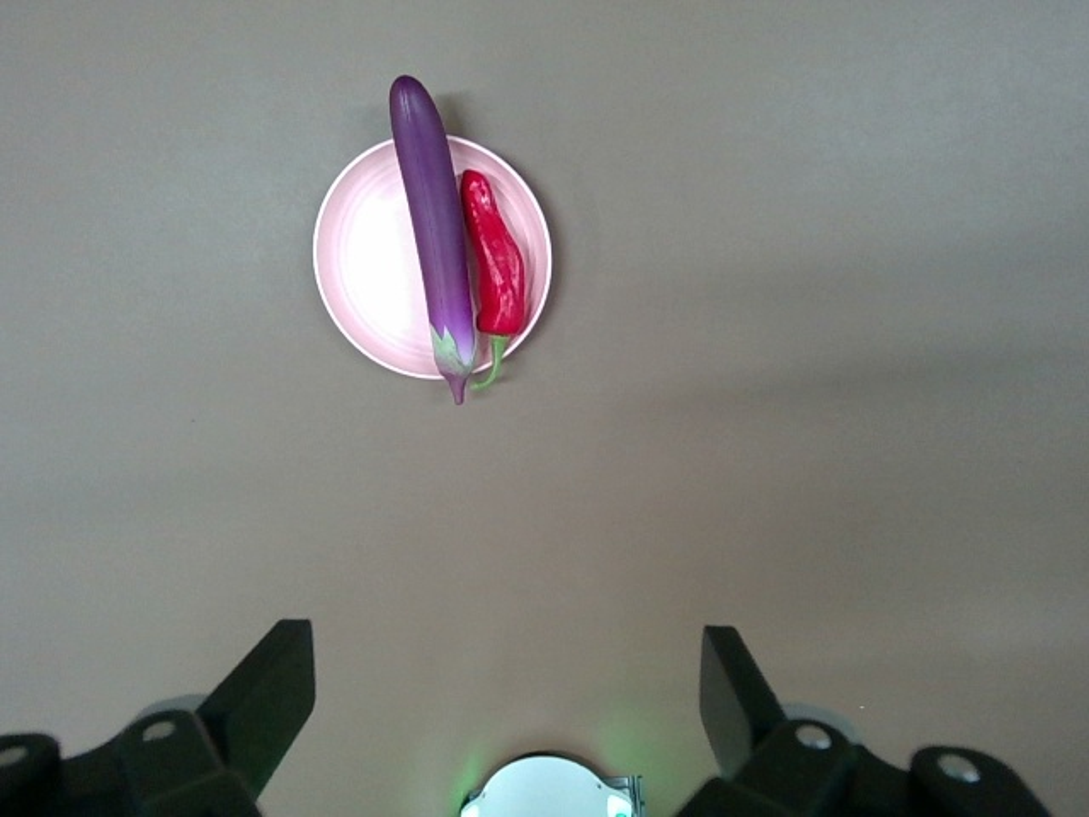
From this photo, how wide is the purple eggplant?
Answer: Approximately 0.037 meters.
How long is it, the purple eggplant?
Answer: Approximately 0.229 meters.
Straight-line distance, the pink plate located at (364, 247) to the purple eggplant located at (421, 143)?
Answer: Approximately 0.114 meters.
